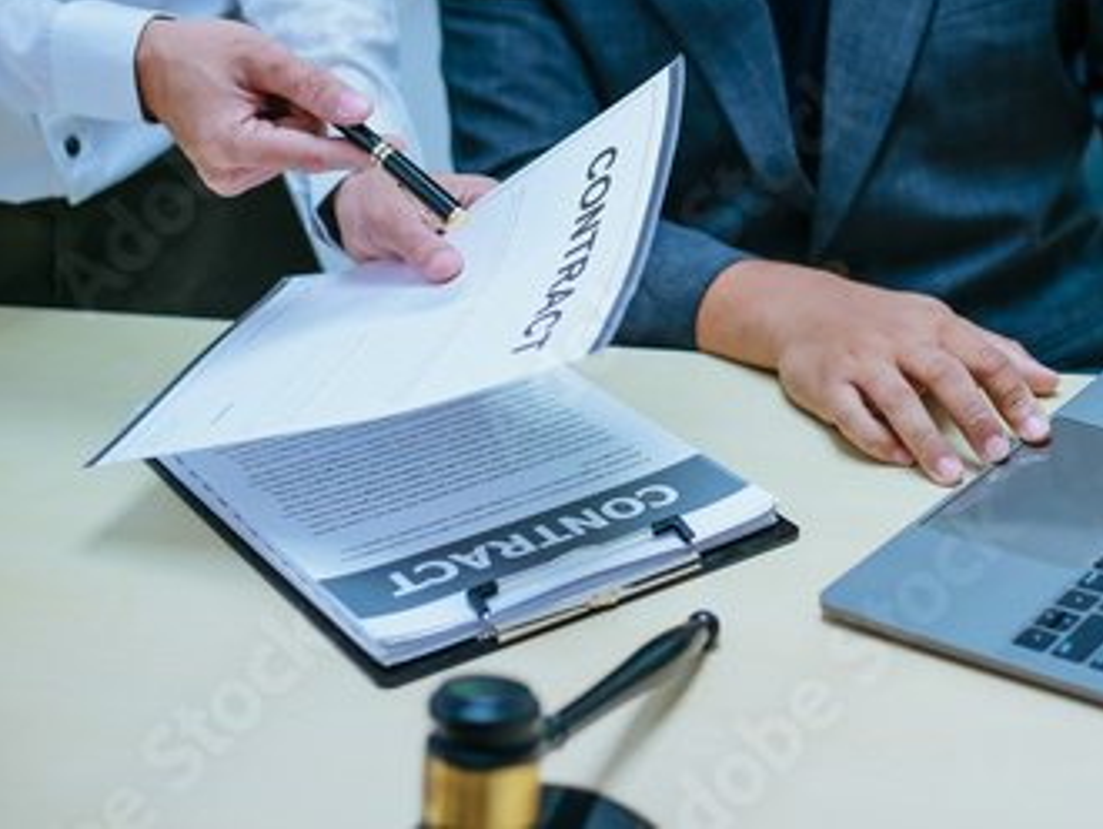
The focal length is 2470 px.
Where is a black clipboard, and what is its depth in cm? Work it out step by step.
Pixel: (462, 646)
Edges: (148, 466), (790, 539)
Size in pixels = √((790 - 148)² + (539 - 466)²) = 646 px
Physical size ≈ 34.6 cm
Distance from the camera = focal length · physical size / size in pixels = 2470 · 34.6 / 646 = 132.3 cm
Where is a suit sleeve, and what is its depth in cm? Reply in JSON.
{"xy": [536, 68], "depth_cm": 183.8}
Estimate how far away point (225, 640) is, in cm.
124.5
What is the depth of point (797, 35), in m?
1.88
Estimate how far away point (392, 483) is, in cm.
136.7
